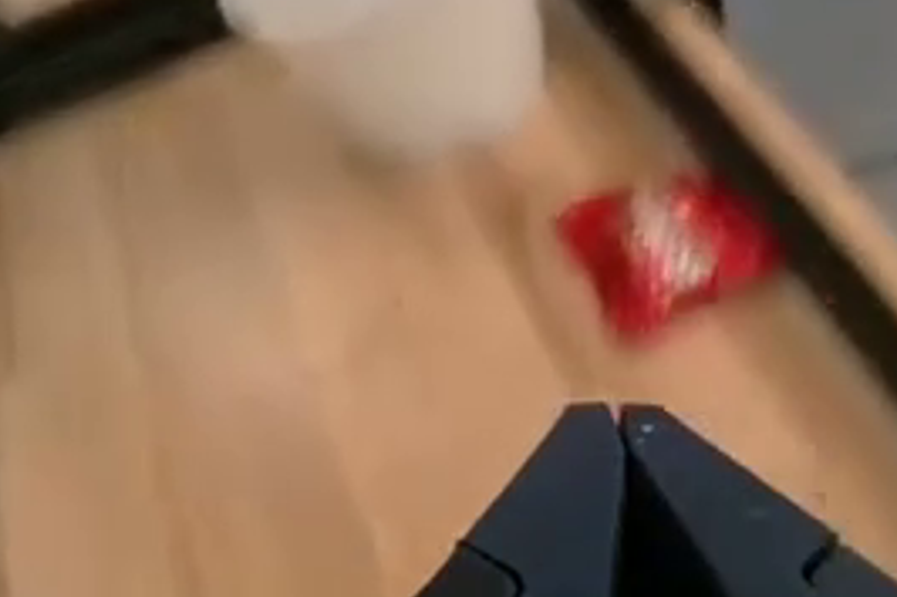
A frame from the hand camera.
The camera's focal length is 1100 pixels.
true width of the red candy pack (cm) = 7
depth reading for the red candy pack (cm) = 43
